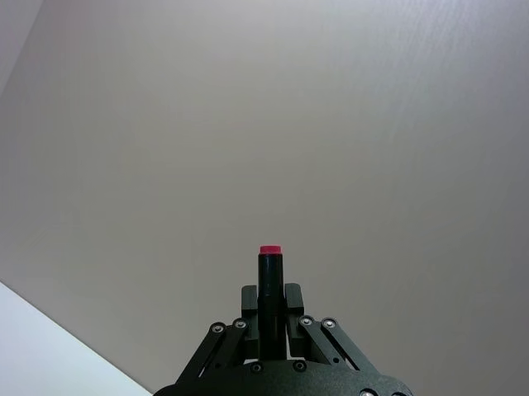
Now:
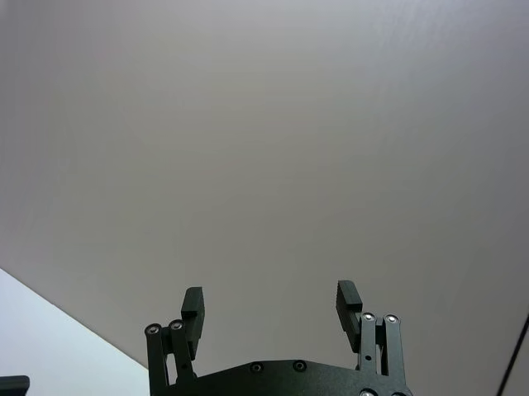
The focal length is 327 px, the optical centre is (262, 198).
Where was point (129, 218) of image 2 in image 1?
[139, 233]
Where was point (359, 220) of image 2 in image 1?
[377, 237]
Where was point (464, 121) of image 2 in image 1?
[486, 135]
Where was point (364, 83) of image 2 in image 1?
[381, 97]
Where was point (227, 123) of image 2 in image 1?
[241, 138]
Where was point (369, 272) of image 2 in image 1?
[390, 292]
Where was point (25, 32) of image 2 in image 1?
[45, 53]
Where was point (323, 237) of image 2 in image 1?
[340, 254]
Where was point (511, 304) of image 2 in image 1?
out of view
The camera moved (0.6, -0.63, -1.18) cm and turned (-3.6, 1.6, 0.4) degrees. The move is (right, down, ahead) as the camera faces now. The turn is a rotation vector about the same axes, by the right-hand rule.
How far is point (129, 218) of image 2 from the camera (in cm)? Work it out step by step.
Match in image 1: (139, 233)
Lens distortion: small
With the camera's turn undone = (139, 233) rotated by (3.6, -1.6, -0.4) degrees = (129, 213)
Shift in y = 213 - 218 = -5 px, too small to triangulate
Estimated depth ≈ 49.5 cm
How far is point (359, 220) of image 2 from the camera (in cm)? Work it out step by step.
Match in image 1: (377, 237)
Lens distortion: small
With the camera's turn undone = (377, 237) rotated by (3.6, -1.6, -0.4) degrees = (366, 215)
Shift in x = 366 - 359 = 7 px, too small to triangulate
Estimated depth ≈ 39.1 cm
